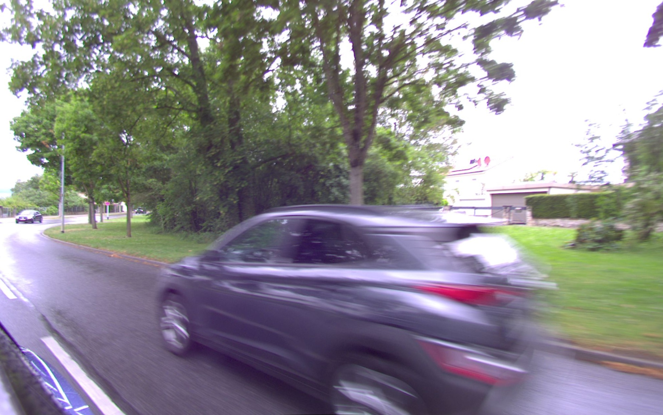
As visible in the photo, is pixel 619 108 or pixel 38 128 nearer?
pixel 619 108

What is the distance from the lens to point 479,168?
44793mm

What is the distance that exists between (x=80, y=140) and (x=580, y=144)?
23.4 metres

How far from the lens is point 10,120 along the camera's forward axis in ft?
79.0

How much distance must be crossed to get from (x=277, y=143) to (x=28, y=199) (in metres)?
69.2

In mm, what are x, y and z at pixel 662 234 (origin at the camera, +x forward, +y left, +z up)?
(9490, -9256, -763)

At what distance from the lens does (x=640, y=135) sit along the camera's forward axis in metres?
11.5

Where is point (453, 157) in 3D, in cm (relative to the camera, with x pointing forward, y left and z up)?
(2006, -738, 274)

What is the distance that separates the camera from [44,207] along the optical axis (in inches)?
2447

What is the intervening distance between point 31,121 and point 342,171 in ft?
77.1

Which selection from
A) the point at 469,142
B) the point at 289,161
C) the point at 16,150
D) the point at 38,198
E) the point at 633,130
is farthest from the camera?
the point at 38,198

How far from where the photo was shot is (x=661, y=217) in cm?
1045

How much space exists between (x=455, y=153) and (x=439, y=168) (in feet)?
19.9

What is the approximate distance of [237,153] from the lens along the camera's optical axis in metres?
12.9

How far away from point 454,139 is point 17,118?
30.2m

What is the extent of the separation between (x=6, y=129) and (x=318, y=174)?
22.7 meters

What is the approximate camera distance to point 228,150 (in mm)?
13129

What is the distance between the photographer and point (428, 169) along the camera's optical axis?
1532 cm

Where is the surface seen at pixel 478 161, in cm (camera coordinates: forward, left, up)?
(4653, -2048, 592)

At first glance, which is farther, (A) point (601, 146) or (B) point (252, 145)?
(B) point (252, 145)

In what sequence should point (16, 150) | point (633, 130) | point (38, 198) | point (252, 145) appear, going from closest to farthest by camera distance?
point (633, 130)
point (252, 145)
point (16, 150)
point (38, 198)

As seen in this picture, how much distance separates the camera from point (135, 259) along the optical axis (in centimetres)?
1118

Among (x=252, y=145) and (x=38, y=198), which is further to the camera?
(x=38, y=198)
